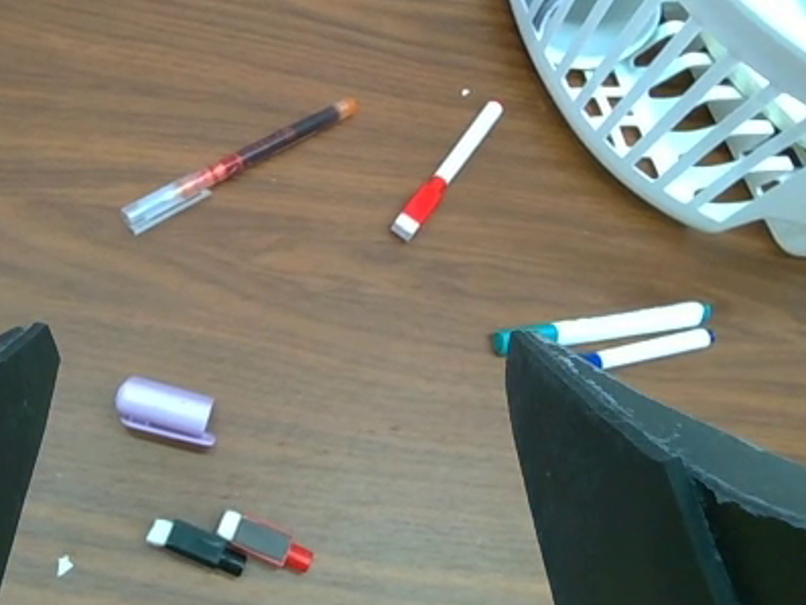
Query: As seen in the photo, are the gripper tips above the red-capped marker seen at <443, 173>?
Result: No
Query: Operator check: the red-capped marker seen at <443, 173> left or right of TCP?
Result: Right
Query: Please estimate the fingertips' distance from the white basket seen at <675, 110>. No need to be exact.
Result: 30 centimetres
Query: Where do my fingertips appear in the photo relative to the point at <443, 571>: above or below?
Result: Above
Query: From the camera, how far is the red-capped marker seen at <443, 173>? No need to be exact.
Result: 43 centimetres
